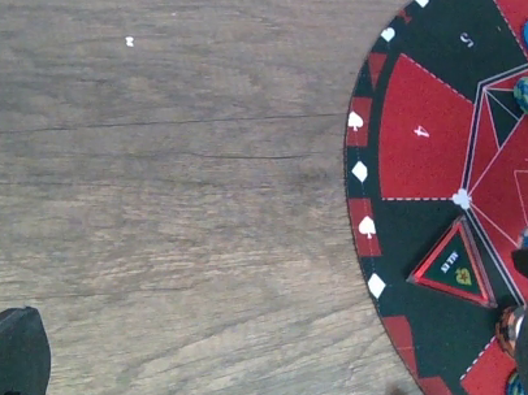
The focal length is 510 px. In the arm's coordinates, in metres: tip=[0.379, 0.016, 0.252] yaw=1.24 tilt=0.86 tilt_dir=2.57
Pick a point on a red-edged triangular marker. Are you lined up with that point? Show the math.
Red-edged triangular marker: at (451, 269)
Spot straight below the gripper: (179, 354)
Offset right in the picture: about 0.194 m
Offset up in the picture: about 0.058 m
Picture right, in the arm's axes = (cos(yaw), sin(yaw)) = (cos(1.24), sin(1.24)) = (0.325, 0.946)
Picture up, in the arm's axes = (-sin(yaw), cos(yaw)) = (-0.946, 0.325)
Move = offset right * picture right + offset up * picture up = 0.194 * (0.325, 0.946) + 0.058 * (-0.946, 0.325) = (0.008, 0.202) m
Target = tip + move = (0.379, 0.016) + (0.008, 0.202) = (0.387, 0.218) m
Length of the move = sqrt(0.008^2 + 0.202^2) = 0.202 m
Lined up (within 0.02 m)? 0.202 >= 0.02, so no
